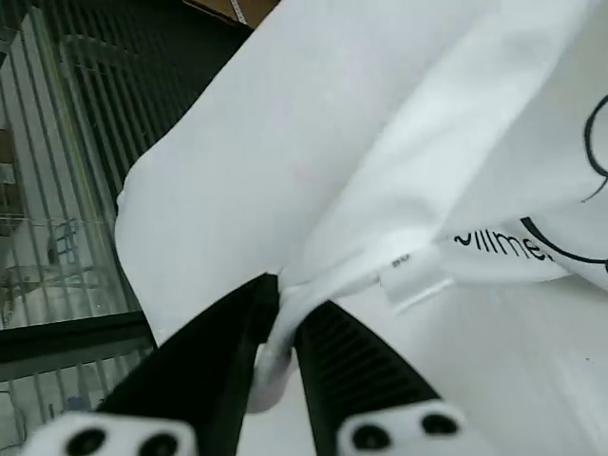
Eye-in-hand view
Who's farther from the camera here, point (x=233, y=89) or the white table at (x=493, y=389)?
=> It would be point (x=233, y=89).
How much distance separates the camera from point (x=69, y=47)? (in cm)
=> Looks like 66 cm.
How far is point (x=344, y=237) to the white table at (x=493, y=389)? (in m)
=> Around 0.22 m.
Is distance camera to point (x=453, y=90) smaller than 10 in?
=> yep
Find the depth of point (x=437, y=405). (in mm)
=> Depth: 80 mm.
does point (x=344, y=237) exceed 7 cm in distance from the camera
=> yep
